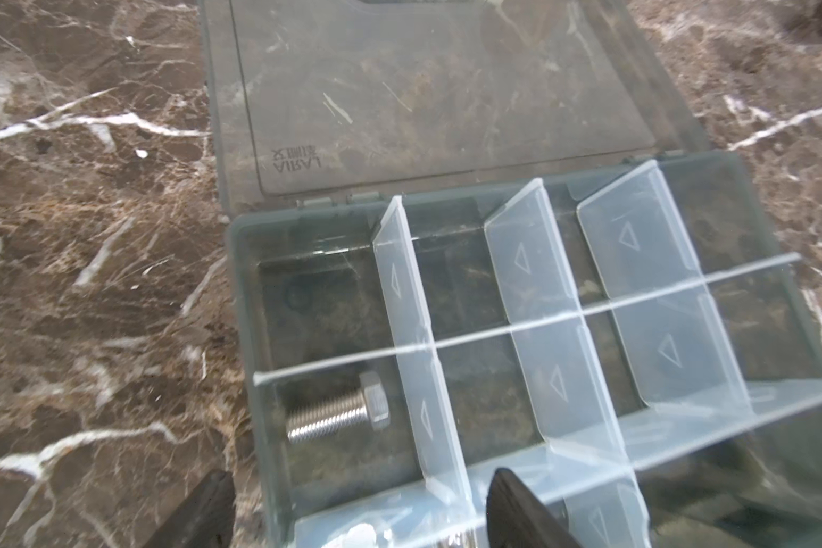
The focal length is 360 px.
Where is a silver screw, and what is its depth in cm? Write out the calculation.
Location: (360, 405)
Edges: (292, 413), (386, 398)
Span in pixels = sqrt((386 - 292)^2 + (413 - 398)^2) = 95 px
Actual span ≈ 4.7 cm
Distance from the camera = focal length * actual span / span in pixels = 360 * 4.7 / 95 = 17.8 cm
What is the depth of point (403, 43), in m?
0.251
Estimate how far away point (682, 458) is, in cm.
21.8
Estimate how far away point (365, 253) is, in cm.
20.9
